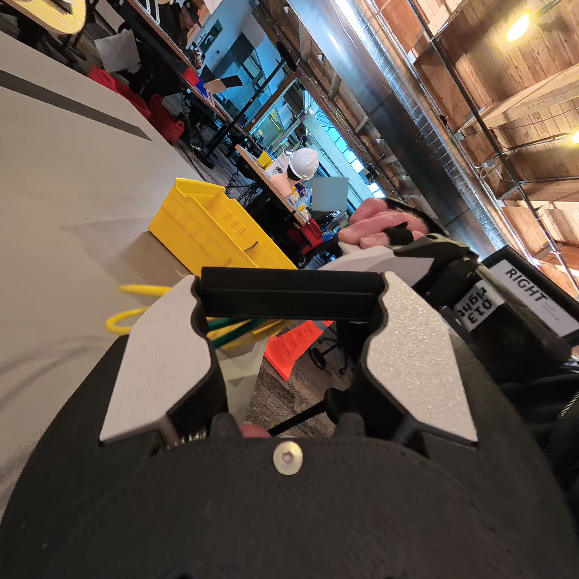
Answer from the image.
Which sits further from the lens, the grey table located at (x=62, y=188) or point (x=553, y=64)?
point (x=553, y=64)

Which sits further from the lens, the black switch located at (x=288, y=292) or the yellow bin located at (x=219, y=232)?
the yellow bin

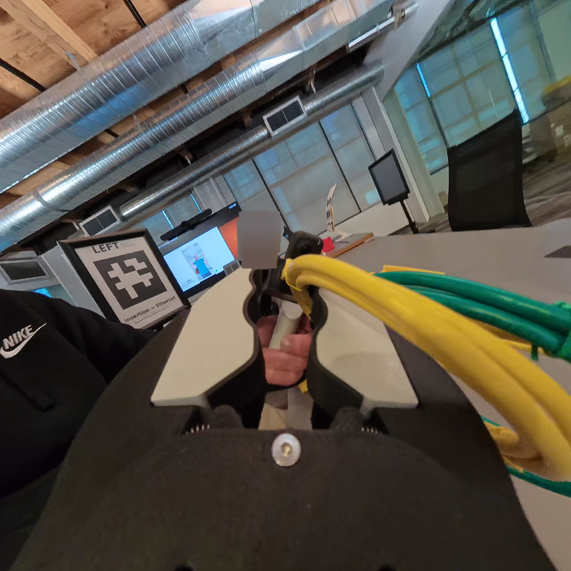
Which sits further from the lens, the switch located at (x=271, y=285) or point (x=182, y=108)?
point (x=182, y=108)

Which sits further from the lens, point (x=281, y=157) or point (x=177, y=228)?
point (x=281, y=157)

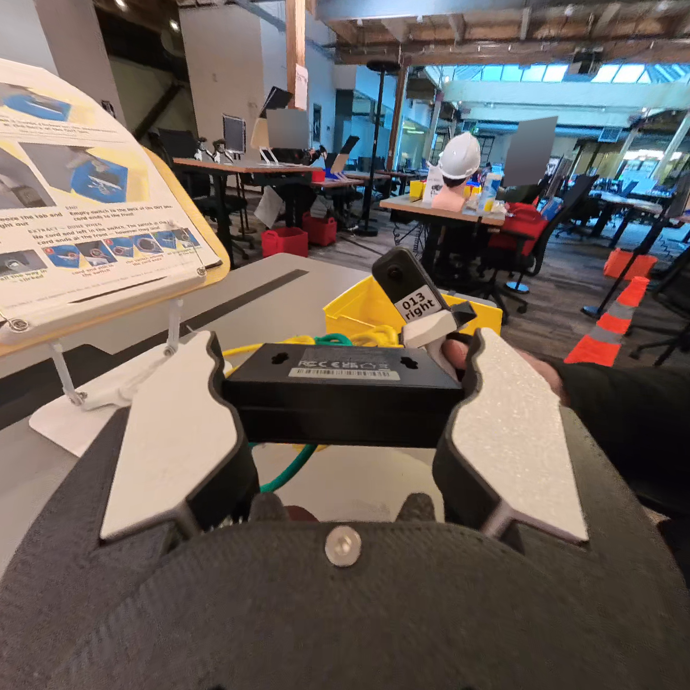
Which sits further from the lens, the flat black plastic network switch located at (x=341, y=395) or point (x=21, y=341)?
point (x=21, y=341)

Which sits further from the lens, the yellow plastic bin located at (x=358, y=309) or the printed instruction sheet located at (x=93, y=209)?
the yellow plastic bin

